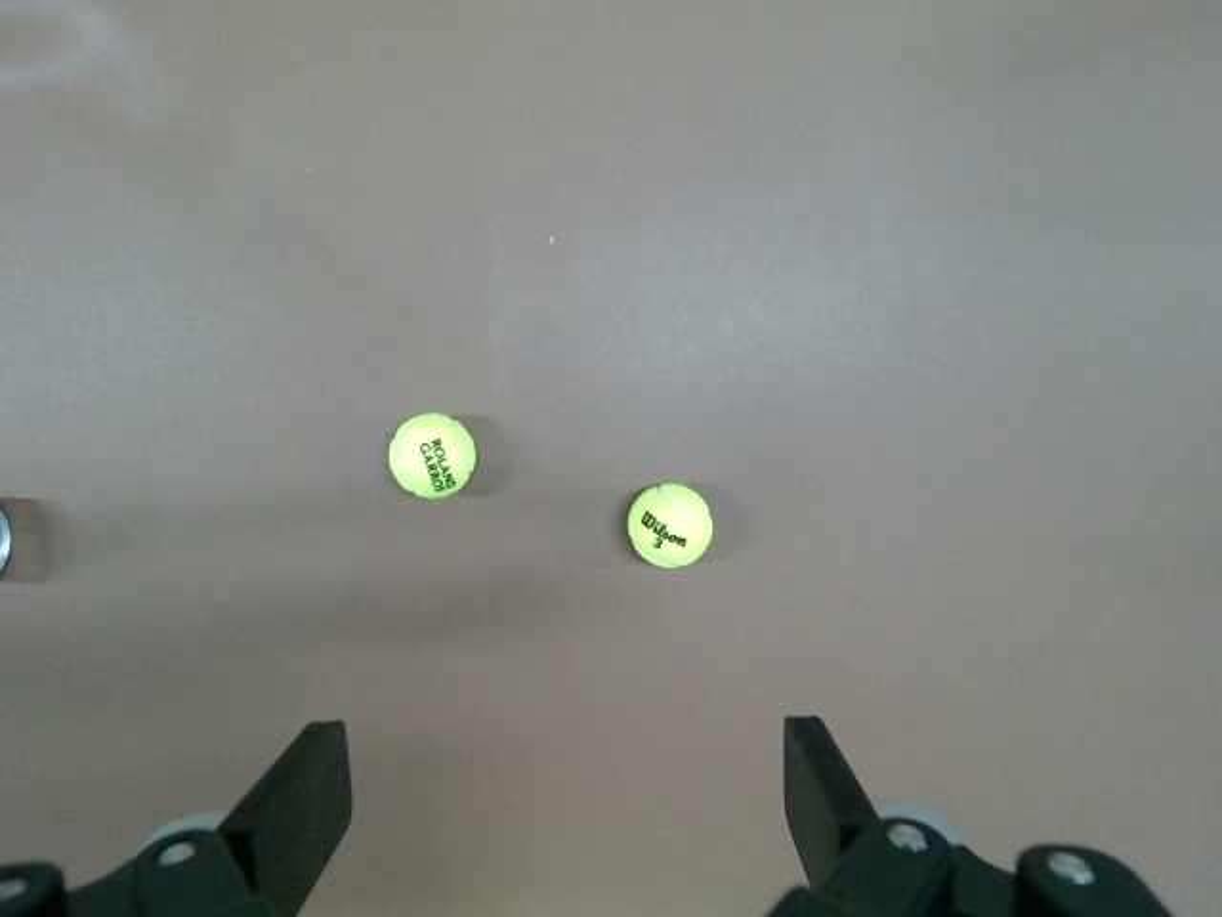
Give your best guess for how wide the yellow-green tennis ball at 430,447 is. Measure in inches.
2.6 inches
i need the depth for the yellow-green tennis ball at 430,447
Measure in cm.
56.9 centimeters
